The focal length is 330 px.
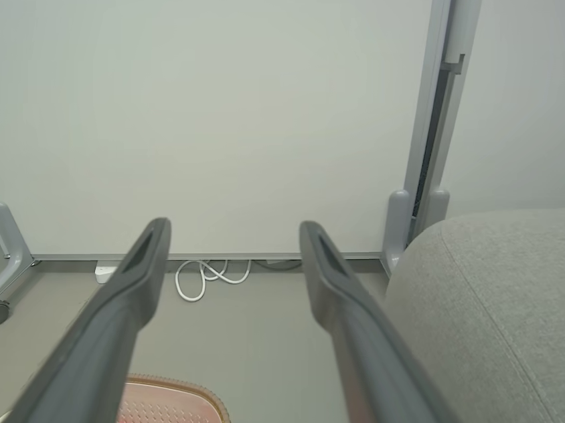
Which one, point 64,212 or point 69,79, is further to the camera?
point 64,212

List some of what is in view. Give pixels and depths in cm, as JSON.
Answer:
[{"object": "basket", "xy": [174, 409], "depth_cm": 44.3}]

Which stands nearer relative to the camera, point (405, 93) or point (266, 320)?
point (405, 93)

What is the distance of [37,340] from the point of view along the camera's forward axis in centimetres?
65.7

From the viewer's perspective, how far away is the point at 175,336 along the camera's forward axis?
0.680m

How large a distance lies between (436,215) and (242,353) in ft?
1.648

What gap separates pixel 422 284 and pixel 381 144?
353 millimetres

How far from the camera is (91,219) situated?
29.64 inches

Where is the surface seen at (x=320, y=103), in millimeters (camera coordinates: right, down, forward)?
(71, -204, 630)

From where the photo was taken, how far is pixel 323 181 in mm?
711

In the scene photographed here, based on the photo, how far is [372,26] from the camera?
1.867ft

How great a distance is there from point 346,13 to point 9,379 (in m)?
0.934

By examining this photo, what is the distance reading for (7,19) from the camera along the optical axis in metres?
0.534

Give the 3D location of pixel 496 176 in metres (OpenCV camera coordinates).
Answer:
(0.428, -0.070, 0.709)

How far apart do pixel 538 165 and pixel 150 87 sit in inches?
30.50

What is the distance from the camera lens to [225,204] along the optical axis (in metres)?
0.735

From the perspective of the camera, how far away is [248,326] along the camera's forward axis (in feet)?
2.328
